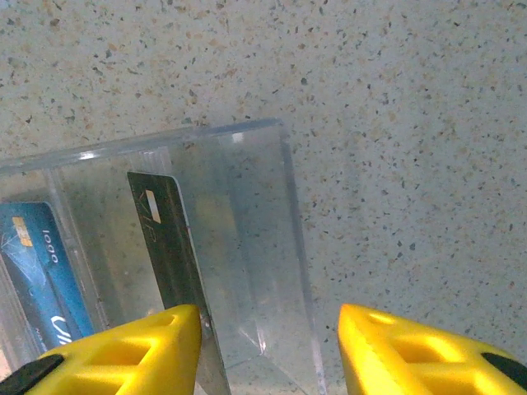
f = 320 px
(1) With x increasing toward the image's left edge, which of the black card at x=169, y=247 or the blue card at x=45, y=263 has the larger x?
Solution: the blue card
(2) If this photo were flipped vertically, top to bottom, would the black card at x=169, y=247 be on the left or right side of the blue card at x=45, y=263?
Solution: right
